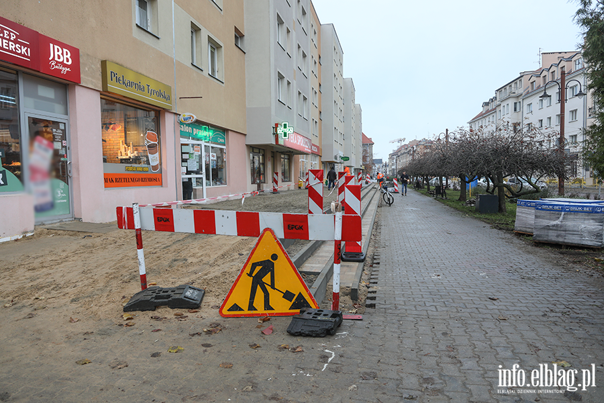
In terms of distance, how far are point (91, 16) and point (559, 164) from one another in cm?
1668

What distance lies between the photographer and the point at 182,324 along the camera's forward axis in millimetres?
3869

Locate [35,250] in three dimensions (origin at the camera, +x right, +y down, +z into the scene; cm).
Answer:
(-477, 88, 668)

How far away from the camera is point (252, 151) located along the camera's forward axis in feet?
72.1

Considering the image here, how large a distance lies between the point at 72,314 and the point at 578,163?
19.1 metres

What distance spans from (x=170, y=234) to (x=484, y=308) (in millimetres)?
6699

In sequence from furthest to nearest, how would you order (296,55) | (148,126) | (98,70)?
(296,55)
(148,126)
(98,70)

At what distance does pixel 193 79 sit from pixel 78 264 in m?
10.2

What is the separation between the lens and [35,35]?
7.61 m

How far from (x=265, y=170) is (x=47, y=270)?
1901 cm

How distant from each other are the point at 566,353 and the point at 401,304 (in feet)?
5.83

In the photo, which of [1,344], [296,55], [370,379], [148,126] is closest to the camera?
[370,379]

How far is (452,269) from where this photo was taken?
654 cm

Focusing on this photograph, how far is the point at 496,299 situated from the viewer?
480 cm

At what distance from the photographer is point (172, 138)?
1327 cm

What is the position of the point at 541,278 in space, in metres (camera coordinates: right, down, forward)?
(3.77, 1.21, 5.87)

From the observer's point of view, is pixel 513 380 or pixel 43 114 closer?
pixel 513 380

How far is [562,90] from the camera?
62.2 feet

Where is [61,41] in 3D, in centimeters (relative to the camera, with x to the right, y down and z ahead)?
(-533, -355, 828)

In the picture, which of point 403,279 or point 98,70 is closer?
point 403,279

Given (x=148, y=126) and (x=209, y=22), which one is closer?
(x=148, y=126)

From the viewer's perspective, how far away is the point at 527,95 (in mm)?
55250

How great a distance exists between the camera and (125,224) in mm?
4766
